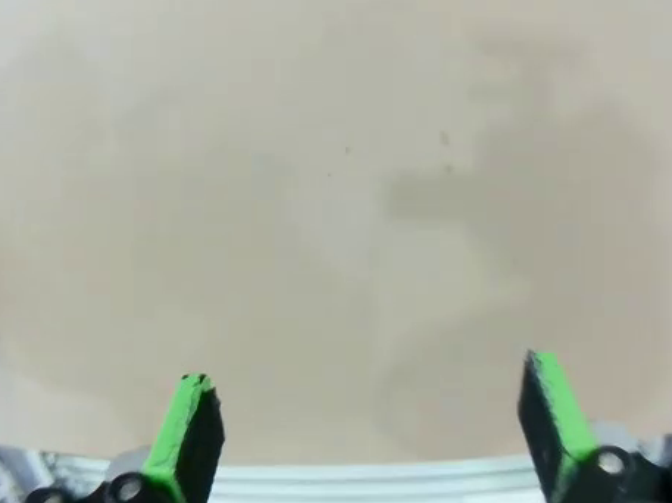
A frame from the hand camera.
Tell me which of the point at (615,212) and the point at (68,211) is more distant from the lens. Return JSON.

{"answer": "point at (68,211)"}

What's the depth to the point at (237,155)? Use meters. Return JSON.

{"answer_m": 0.445}

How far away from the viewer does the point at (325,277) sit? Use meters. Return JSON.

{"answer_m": 0.442}

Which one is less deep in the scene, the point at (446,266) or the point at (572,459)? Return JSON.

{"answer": "point at (572,459)"}

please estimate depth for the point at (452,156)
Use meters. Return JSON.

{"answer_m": 0.397}

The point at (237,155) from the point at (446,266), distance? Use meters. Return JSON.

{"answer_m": 0.197}

